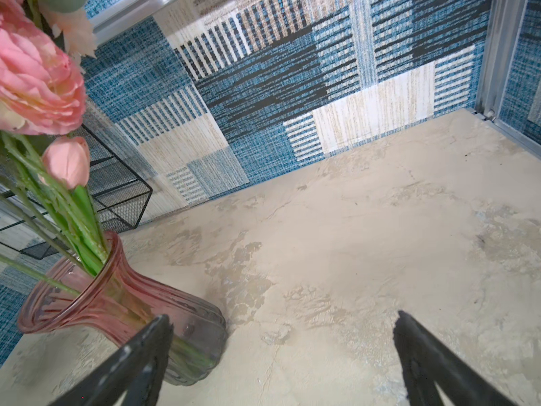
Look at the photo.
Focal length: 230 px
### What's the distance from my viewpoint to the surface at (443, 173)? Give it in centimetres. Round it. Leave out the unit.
38

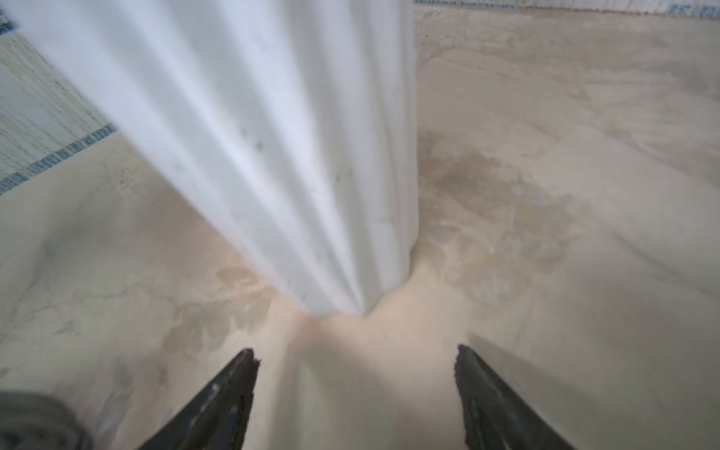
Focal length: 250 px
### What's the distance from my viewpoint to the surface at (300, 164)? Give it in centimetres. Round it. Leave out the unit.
5

